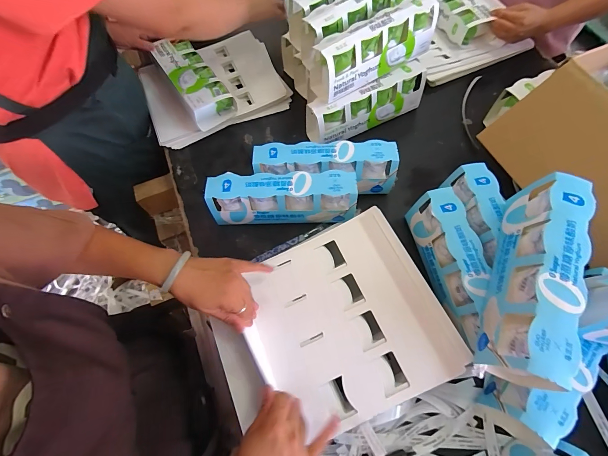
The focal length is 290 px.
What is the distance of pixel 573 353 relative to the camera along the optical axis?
314mm

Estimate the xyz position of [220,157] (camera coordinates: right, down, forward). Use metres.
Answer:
(-0.194, -0.162, 0.678)

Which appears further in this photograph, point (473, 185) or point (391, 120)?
point (391, 120)

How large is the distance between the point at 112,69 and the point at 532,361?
2.691 ft

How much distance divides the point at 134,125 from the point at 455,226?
66.3 centimetres

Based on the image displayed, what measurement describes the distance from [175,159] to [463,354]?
0.666m

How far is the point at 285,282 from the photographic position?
1.600 feet

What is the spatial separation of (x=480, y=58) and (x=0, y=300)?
977 millimetres

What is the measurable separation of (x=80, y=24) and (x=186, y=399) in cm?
58.4

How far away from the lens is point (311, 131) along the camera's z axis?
2.273 ft

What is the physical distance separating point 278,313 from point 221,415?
237mm

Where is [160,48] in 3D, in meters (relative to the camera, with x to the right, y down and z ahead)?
(-0.344, -0.430, 0.702)

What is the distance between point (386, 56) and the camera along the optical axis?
1.906 ft

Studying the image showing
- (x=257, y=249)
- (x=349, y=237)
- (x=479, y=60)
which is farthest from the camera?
(x=479, y=60)

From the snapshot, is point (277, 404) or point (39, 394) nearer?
point (39, 394)

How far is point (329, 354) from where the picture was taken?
444 millimetres

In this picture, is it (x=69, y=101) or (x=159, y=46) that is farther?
(x=159, y=46)

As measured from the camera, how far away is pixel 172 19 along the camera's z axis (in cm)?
48.3

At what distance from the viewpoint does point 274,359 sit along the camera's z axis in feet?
1.449

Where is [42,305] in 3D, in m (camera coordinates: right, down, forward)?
(-0.237, 0.071, 0.265)

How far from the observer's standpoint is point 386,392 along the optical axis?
1.359ft

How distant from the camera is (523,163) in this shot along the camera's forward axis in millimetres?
554

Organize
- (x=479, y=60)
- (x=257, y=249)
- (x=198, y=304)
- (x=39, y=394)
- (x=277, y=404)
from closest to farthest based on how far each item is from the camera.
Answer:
(x=39, y=394) < (x=277, y=404) < (x=198, y=304) < (x=257, y=249) < (x=479, y=60)
